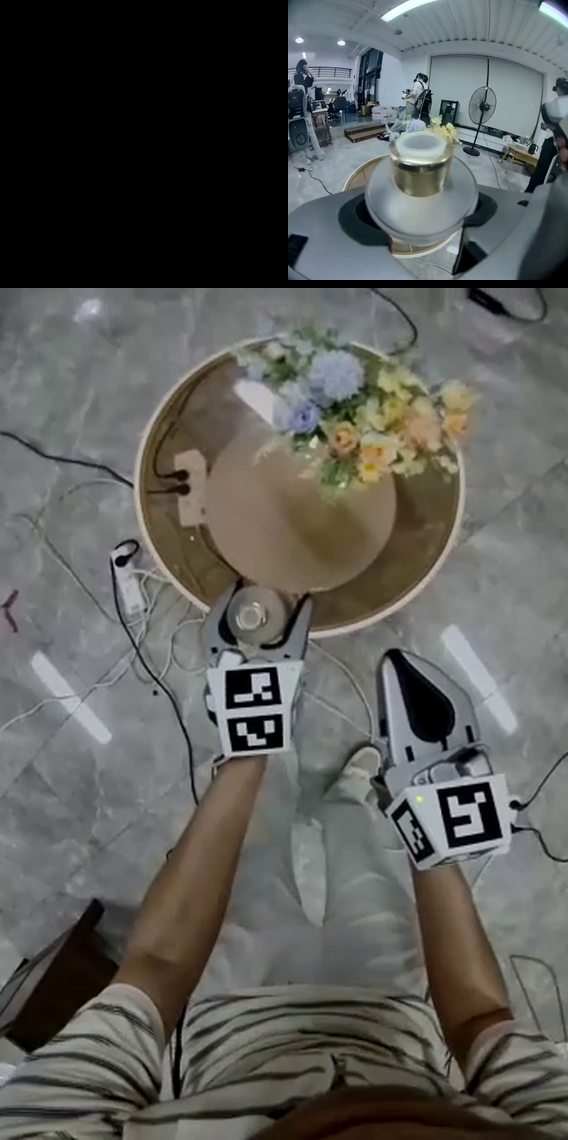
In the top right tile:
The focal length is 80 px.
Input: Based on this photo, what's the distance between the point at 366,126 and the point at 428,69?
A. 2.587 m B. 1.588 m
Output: A
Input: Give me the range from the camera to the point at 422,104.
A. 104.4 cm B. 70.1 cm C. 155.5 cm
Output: C
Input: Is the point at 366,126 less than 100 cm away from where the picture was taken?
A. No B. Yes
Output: A
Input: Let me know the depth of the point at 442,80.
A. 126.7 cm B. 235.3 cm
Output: B
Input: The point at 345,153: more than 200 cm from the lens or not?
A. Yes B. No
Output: B
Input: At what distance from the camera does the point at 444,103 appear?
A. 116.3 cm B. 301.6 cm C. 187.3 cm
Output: C
